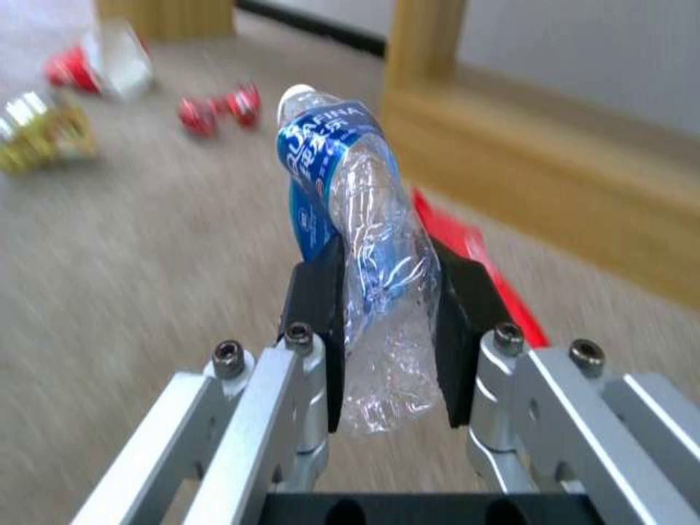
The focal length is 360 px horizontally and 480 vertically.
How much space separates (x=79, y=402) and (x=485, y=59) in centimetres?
107.2

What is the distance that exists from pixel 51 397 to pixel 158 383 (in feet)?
0.214

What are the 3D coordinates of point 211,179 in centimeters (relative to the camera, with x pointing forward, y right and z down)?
(44.2, -17.6, -7.6)

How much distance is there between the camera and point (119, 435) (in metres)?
0.228

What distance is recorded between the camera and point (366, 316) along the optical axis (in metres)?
0.116

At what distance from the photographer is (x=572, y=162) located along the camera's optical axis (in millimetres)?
426

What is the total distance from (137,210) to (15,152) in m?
0.152

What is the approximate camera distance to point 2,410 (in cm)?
22.5

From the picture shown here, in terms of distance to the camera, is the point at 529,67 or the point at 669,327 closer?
the point at 669,327

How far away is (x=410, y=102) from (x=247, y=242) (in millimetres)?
268

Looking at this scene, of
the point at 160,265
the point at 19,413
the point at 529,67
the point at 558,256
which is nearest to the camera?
the point at 19,413

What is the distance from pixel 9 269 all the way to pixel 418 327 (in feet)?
1.183

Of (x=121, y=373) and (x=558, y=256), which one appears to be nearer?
(x=121, y=373)

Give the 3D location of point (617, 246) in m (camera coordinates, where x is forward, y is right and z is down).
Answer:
(0.421, 0.320, -0.011)

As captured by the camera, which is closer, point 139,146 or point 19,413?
point 19,413

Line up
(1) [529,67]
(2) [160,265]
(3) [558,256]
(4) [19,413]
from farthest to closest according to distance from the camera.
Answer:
(1) [529,67], (3) [558,256], (2) [160,265], (4) [19,413]

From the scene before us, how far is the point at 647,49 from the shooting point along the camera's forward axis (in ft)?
2.732

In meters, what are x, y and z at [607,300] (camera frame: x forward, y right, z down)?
(0.416, 0.304, 0.036)

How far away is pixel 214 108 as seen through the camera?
1.813ft

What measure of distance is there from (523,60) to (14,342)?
1100 millimetres

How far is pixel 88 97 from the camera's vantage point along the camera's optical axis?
0.529m

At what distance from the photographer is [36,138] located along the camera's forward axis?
0.404m

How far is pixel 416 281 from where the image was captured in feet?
0.388
